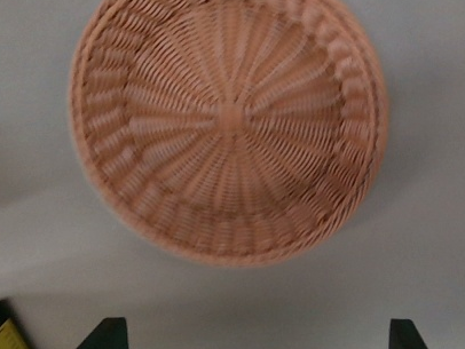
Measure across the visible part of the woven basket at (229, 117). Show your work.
Actual span ~ 28.7 cm
Edge pixels: (70, 108), (386, 108)
Apparent span = 386 - 70 = 316 px
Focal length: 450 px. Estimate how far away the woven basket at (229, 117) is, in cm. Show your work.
Distance from the camera = focal length * actual span / apparent span = 450 * 28.7 / 316 = 40.9 cm
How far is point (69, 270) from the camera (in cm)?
52.8
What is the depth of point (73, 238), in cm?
51.3
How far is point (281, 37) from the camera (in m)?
0.42
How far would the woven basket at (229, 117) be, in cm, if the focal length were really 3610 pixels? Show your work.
Distance from the camera = focal length * actual span / apparent span = 3610 * 28.7 / 316 = 327.9 cm
